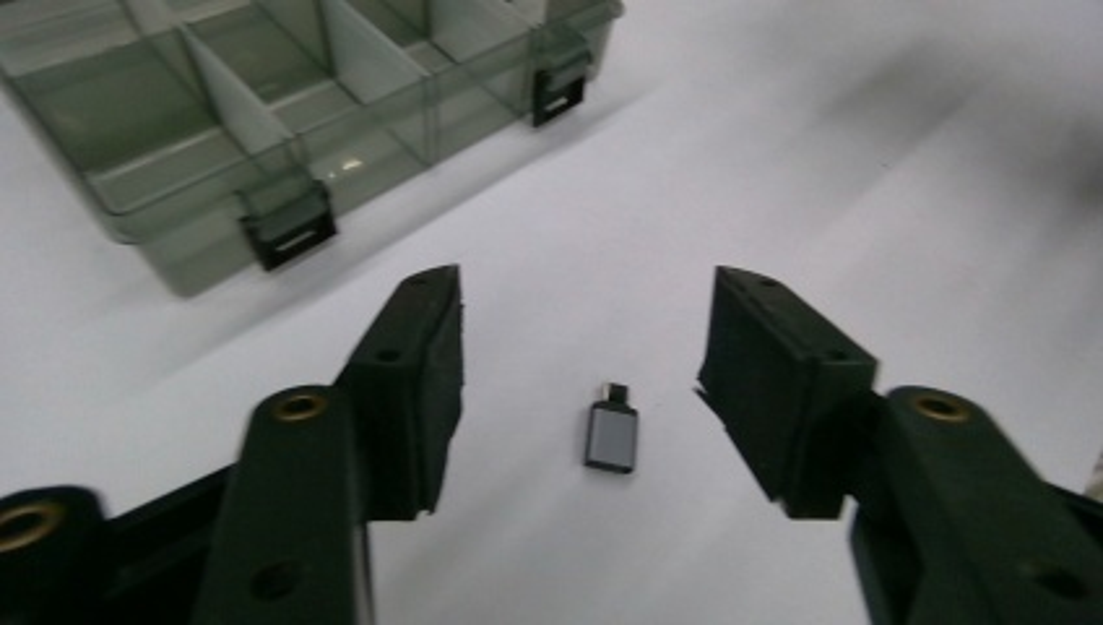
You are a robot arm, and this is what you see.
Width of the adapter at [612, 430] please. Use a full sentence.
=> The adapter at [612, 430] is roughly 1.5 centimetres across.
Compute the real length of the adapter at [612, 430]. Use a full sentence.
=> In the real world, the longest dimension of the adapter at [612, 430] is about 2.6 centimetres.
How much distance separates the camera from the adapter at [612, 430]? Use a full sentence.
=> From where the picture was taken, the adapter at [612, 430] is about 16.6 centimetres away.
